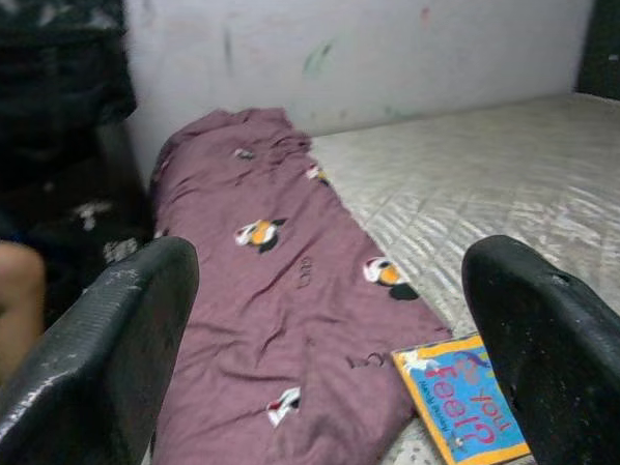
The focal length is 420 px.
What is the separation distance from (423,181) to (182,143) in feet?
2.480

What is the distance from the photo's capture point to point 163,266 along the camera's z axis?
0.080 metres

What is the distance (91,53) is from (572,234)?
3.620ft

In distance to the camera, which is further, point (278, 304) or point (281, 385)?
point (278, 304)

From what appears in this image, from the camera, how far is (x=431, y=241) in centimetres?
85.6

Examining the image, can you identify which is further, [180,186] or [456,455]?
[180,186]

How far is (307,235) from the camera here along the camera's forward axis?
34.47 inches

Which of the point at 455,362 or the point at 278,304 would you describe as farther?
the point at 278,304

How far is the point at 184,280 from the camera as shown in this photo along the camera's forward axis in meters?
0.094

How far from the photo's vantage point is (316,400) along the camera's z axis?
45.6cm

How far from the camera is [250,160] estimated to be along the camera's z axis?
4.085ft

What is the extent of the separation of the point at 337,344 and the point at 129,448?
1.704ft

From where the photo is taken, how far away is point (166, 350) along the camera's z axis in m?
0.083

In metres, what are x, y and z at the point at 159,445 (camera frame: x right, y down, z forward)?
(-0.188, 0.267, 0.520)

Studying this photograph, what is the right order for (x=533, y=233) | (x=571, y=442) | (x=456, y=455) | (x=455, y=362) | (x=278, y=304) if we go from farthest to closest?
(x=533, y=233) > (x=278, y=304) > (x=455, y=362) > (x=456, y=455) > (x=571, y=442)

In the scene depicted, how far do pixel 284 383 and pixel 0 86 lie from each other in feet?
2.976

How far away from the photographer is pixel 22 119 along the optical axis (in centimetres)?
94.6

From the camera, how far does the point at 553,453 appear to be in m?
0.069

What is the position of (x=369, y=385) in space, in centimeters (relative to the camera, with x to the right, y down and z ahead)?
(7.0, 18.0, 49.4)

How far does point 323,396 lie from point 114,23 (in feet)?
4.075

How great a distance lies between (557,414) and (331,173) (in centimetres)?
117.7

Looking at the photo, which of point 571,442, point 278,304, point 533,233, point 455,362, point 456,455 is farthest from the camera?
point 533,233

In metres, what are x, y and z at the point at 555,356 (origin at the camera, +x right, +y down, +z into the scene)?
(0.039, 0.020, 0.067)
